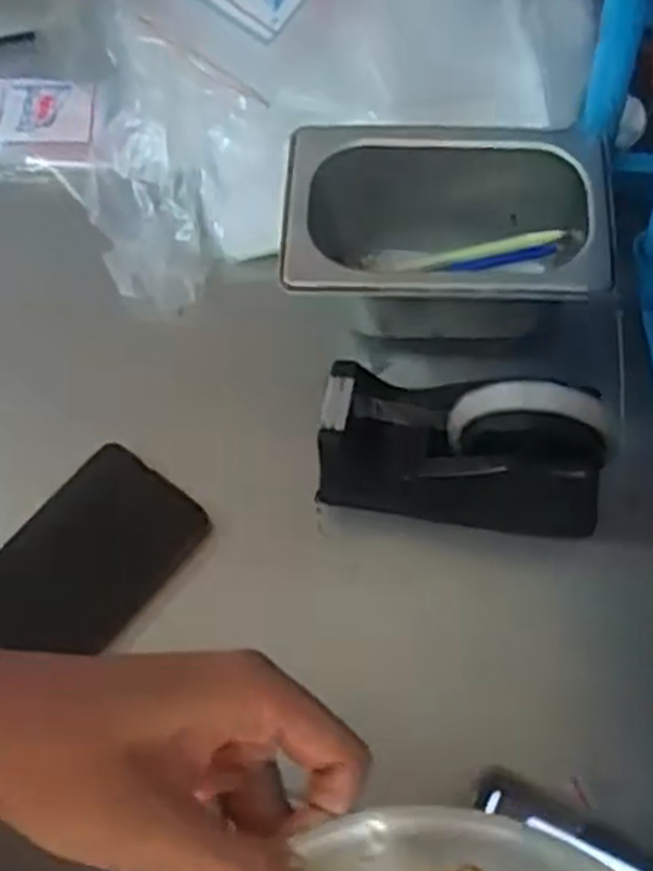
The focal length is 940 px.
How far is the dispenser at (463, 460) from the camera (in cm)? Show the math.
Opposite edges: (317, 435), (607, 465)
True span ≈ 15.9 cm
Apparent span = √((607 - 317)² + (465 - 435)²) = 292 px
Distance from the camera = focal length × true span / apparent span = 940 × 15.9 / 292 = 51.2 cm
